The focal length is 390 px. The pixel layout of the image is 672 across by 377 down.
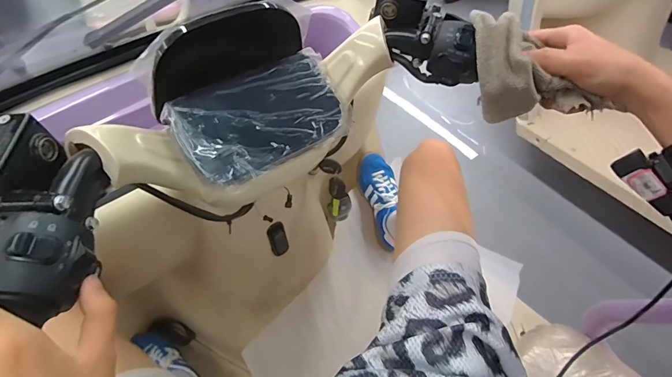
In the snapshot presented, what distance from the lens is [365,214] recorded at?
1.041 meters

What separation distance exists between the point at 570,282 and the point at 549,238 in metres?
0.175

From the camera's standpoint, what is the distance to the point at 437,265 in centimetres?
49.3

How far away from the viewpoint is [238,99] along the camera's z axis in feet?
1.321

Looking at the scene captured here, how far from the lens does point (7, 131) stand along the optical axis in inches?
10.88

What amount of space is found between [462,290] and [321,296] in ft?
1.364

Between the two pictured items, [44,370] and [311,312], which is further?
[311,312]

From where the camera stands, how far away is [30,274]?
0.772 ft

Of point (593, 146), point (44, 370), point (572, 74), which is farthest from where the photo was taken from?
point (593, 146)

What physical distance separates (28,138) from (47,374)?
169 millimetres

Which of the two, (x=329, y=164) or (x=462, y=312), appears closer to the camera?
(x=462, y=312)

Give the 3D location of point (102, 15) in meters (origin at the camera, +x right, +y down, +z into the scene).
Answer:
(-0.782, -0.581, 1.301)

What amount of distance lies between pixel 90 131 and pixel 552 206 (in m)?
1.568

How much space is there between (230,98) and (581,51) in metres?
0.351

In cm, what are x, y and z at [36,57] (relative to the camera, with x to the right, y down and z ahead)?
(-109.6, -47.9, 142.3)

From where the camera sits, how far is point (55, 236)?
0.248 meters

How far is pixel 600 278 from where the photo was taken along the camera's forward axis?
53.90 inches

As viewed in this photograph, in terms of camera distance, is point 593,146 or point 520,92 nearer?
point 520,92

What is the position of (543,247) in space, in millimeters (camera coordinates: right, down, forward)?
(802, 226, 1501)

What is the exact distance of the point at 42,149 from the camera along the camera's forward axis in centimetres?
28.6

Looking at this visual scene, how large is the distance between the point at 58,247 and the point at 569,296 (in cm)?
166.6

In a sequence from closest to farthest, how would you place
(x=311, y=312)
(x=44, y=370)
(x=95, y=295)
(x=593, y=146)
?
(x=44, y=370)
(x=95, y=295)
(x=311, y=312)
(x=593, y=146)

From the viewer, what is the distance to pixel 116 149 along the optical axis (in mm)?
316
